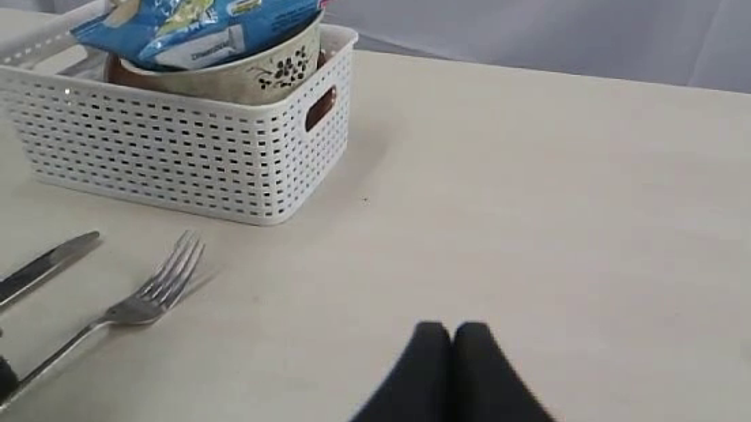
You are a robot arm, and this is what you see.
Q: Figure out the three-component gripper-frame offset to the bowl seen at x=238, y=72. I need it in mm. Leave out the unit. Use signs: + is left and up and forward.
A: [110, 7, 289]
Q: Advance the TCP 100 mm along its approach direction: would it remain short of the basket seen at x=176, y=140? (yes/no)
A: Yes.
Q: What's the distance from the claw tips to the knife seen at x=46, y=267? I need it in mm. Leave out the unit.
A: 366
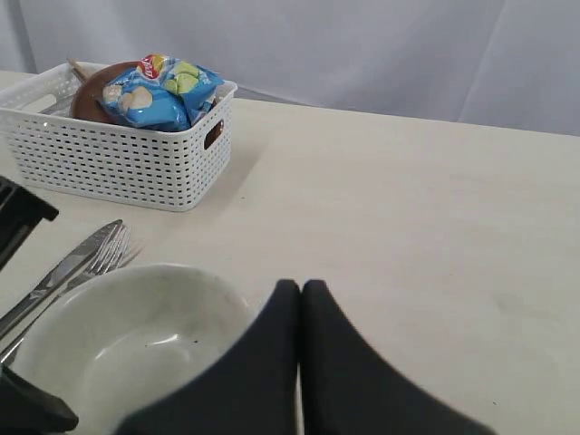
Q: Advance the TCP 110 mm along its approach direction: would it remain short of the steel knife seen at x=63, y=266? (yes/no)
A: Yes.
